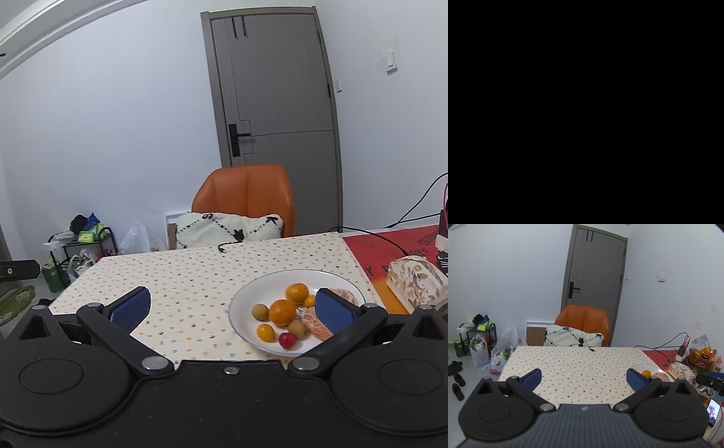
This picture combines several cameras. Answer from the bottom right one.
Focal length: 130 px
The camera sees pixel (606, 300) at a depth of 6.3 ft.
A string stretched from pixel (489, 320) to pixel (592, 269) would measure 5.7 ft.
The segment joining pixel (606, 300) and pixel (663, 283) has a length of 3.2 ft.
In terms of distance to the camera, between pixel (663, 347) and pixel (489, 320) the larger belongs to pixel (489, 320).
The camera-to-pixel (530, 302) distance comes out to 5.4 ft.
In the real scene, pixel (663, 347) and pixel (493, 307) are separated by 7.3 ft, point to point.
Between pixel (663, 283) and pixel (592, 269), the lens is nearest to pixel (663, 283).
